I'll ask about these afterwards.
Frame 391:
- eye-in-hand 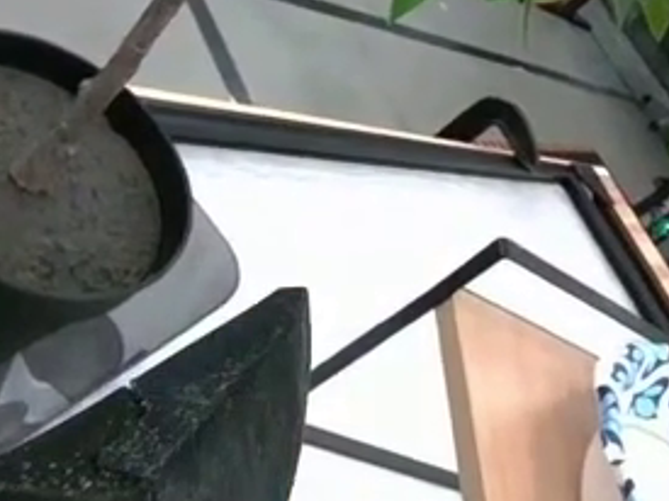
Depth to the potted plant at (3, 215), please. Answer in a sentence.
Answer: The camera's distance to the potted plant at (3, 215) comes out to 0.29 metres.
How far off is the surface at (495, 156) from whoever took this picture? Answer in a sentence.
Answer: The depth at the surface at (495, 156) is 0.79 metres.
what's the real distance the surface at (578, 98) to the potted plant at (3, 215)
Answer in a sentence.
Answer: distance from the surface at (578, 98) to the potted plant at (3, 215) is roughly 3.59 metres
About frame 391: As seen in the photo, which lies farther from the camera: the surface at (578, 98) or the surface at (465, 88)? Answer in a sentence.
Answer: Between the surface at (578, 98) and the surface at (465, 88), the greater distance from the camera belongs to the surface at (578, 98).
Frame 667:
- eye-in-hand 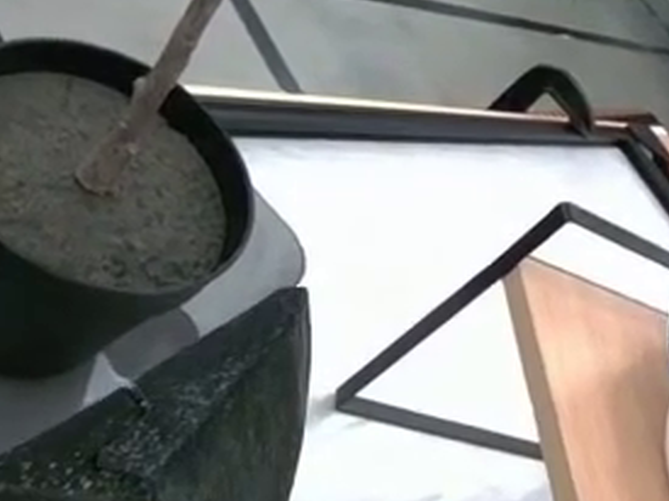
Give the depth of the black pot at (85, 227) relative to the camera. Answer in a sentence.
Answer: Seen from the camera, the black pot at (85, 227) lies at a depth of 0.30 metres.
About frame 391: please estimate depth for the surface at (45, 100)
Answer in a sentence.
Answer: The camera's distance to the surface at (45, 100) comes out to 0.33 metres.
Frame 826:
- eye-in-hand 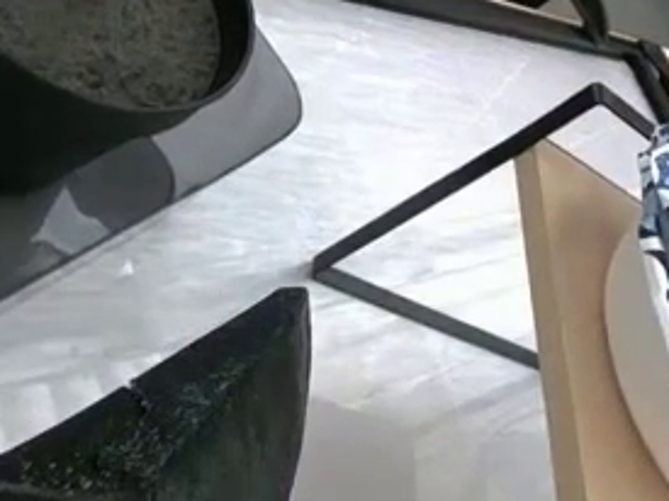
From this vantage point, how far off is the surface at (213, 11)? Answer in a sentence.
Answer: The distance between the lens and the surface at (213, 11) is 0.30 metres.
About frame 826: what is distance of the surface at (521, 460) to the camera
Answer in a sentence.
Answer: The camera's distance to the surface at (521, 460) comes out to 0.45 metres.
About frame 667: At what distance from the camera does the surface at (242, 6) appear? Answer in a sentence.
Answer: From the lens, the surface at (242, 6) is about 2.06 metres away.
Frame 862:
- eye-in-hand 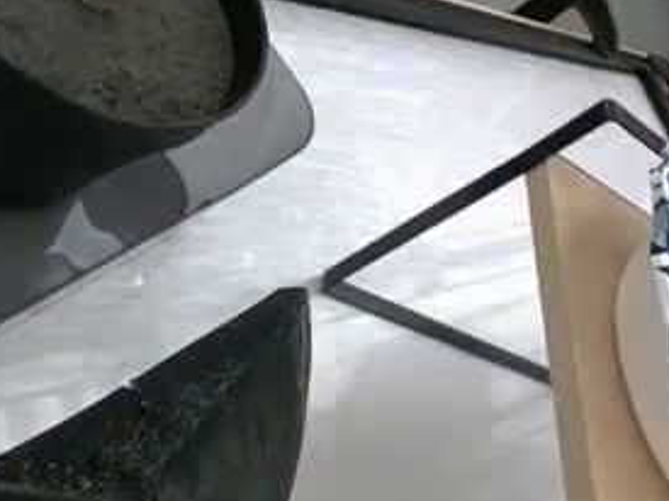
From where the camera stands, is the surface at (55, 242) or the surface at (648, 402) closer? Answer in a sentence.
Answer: In this photo, of the surface at (55, 242) and the surface at (648, 402), the one closer to the camera is the surface at (648, 402).
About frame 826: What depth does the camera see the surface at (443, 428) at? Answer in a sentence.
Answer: The camera's distance to the surface at (443, 428) comes out to 0.42 metres.
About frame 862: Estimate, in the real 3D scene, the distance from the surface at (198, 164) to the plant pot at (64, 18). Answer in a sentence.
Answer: The segment joining the surface at (198, 164) and the plant pot at (64, 18) has a length of 0.11 metres.
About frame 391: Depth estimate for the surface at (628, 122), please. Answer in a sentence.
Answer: Seen from the camera, the surface at (628, 122) lies at a depth of 3.86 metres.
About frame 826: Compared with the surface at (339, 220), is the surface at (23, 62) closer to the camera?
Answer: Yes.
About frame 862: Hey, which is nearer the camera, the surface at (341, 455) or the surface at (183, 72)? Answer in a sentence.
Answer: Measured from the camera, the closer of the surface at (341, 455) and the surface at (183, 72) is the surface at (183, 72).
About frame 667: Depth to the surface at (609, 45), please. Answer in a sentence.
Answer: The distance between the lens and the surface at (609, 45) is 3.33 metres.
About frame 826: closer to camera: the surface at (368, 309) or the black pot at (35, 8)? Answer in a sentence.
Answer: Of the surface at (368, 309) and the black pot at (35, 8), nearest the camera position is the black pot at (35, 8).
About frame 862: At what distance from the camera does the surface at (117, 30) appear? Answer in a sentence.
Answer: The surface at (117, 30) lies at roughly 0.27 metres from the camera.
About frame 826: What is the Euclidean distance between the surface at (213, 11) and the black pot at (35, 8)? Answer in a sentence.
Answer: The surface at (213, 11) and the black pot at (35, 8) are 0.07 metres apart.
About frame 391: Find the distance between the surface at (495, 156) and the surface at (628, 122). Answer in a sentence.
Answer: The Euclidean distance from the surface at (495, 156) to the surface at (628, 122) measures 3.40 metres.
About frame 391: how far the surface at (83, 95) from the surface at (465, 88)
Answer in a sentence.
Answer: The estimated distance from the surface at (465, 88) to the surface at (83, 95) is 2.66 metres.
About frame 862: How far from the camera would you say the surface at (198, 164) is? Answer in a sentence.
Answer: The surface at (198, 164) appears at a camera distance of 0.36 metres.
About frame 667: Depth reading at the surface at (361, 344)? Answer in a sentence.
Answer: The range from the camera to the surface at (361, 344) is 0.47 metres.
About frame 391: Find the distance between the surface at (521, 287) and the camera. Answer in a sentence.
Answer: The surface at (521, 287) is at a depth of 0.36 metres.
